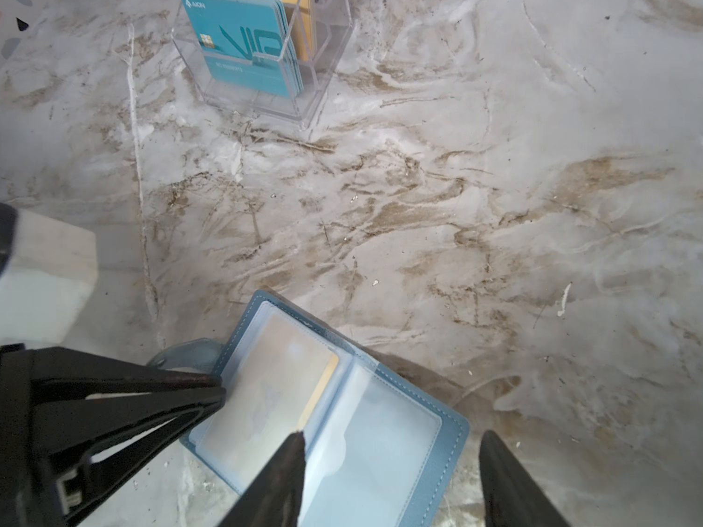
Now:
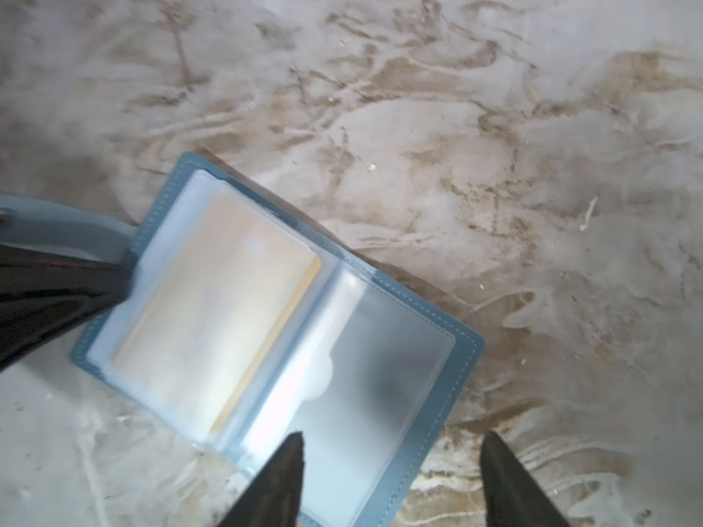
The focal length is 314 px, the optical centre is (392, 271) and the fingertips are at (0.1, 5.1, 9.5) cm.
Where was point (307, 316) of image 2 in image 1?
[330, 404]
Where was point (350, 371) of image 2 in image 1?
[360, 449]
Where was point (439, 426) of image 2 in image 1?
[438, 501]
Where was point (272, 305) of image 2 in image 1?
[304, 395]
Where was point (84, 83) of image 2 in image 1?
[203, 253]
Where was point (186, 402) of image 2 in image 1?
[244, 471]
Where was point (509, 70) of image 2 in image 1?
[475, 195]
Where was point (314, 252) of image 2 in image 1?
[333, 352]
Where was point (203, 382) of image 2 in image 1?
[256, 455]
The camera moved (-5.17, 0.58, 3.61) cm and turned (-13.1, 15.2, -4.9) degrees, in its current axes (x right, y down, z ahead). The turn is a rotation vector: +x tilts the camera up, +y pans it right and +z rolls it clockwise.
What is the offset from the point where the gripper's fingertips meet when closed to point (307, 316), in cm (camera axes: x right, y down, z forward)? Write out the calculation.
Same point in image 1: (330, 404)
Lens distortion: small
Corrected for the turn = (330, 404) rotated by (13.1, -15.2, 4.9) degrees = (235, 324)
Shift in x = 235 - 307 = -72 px
Pixels from centre = 235 - 392 = -157 px
Depth = (focal length * move right - pixels from centre * move ahead) / shift = (314 * (-5.17) - (-157) * 3.61) / (-72) = (-1623.38 - (-566.77)) / (-72) = -1056.61 / (-72) = 14.7 cm
Right of the camera = (x - centre x) * depth / focal length = (307 - 392) * 14.7 / 314 = -4.0 cm
Down from the camera = (y - centre y) * depth / focal length = (316 - 271) * 14.7 / 314 = 2.1 cm
Offset = (right, down, depth) - fingertips = (-4.0, 2.1, 14.7) - (0.1, 5.1, 9.5) = (-4.1, -3.0, 5.2) cm
If I closed now, would that point be between the fingertips? no
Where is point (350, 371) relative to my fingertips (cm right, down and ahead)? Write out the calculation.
Same point in image 1: (360, 449)
Lens distortion: small
Corrected for the turn = (360, 449) rotated by (13.1, -15.2, 4.9) degrees = (267, 365)
Shift in x = 267 - 350 = -83 px
Pixels from centre = 267 - 392 = -125 px
Depth = (focal length * move right - pixels from centre * move ahead) / shift = (314 * (-5.17) - (-125) * 3.61) / (-83) = (-1623.38 - (-451.25)) / (-83) = -1172.13 / (-83) = 14.1 cm
Right of the camera: about -1.9 cm
Down from the camera: about 4.2 cm
Offset = (right, down, depth) - fingertips = (-1.9, 4.2, 14.1) - (0.1, 5.1, 9.5) = (-2.0, -0.9, 4.6) cm
If I closed now, would that point be between the fingertips? no
